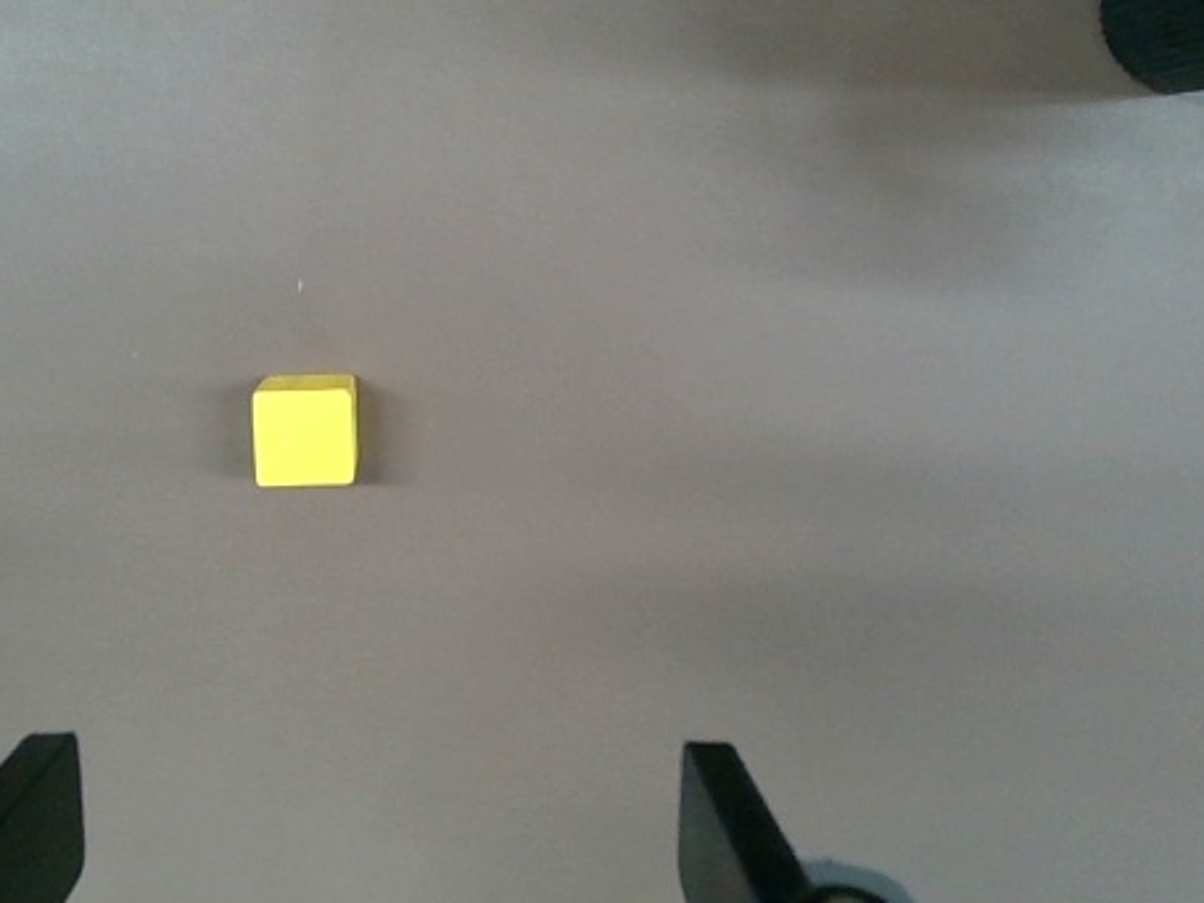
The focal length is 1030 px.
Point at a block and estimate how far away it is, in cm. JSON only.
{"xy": [307, 429], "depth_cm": 51.4}
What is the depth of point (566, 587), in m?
0.586
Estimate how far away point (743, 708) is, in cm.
60.1
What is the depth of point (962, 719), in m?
0.604
